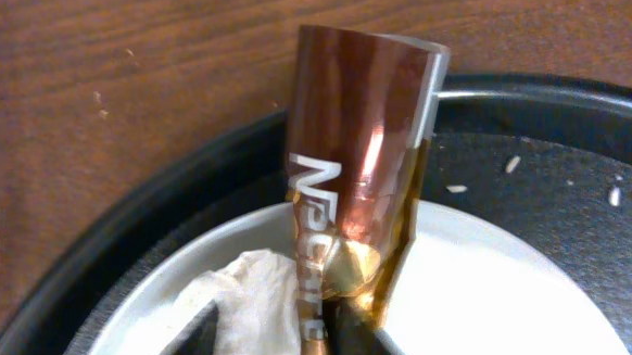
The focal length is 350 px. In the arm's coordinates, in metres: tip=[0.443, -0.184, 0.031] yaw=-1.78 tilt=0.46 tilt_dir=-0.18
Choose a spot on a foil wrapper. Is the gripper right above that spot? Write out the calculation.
Foil wrapper: pixel (369, 76)
Spot straight below the gripper: (281, 316)
Offset right in the picture ~ 0.020 m
Offset up in the picture ~ 0.059 m
Picture right, in the arm's axes = (cos(yaw), sin(yaw)) = (cos(-1.78), sin(-1.78)) = (-0.208, -0.978)
Picture up, in the arm's axes = (-sin(yaw), cos(yaw)) = (0.978, -0.208)
Move = offset right * picture right + offset up * picture up = 0.020 * (-0.208, -0.978) + 0.059 * (0.978, -0.208) = (0.054, -0.032) m
New position = tip + move = (0.443, -0.184) + (0.054, -0.032) = (0.497, -0.216) m
Distance to move = sqrt(0.054**2 + (-0.032)**2) = 0.063 m
Lined up (within 0.02 m)? 0.063 >= 0.02, so no
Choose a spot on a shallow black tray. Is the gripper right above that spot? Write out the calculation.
Shallow black tray: pixel (565, 111)
Spot straight below the gripper: (281, 316)
Offset right in the picture ~ 0.092 m
Offset up in the picture ~ 0.061 m
Picture right, in the arm's axes = (cos(yaw), sin(yaw)) = (cos(-1.78), sin(-1.78)) = (-0.208, -0.978)
Picture up, in the arm's axes = (-sin(yaw), cos(yaw)) = (0.978, -0.208)
Move = offset right * picture right + offset up * picture up = 0.092 * (-0.208, -0.978) + 0.061 * (0.978, -0.208) = (0.041, -0.103) m
New position = tip + move = (0.443, -0.184) + (0.041, -0.103) = (0.484, -0.287) m
Distance to move = sqrt(0.041**2 + (-0.103)**2) = 0.111 m
Lined up (within 0.02 m)? 0.111 >= 0.02, so no
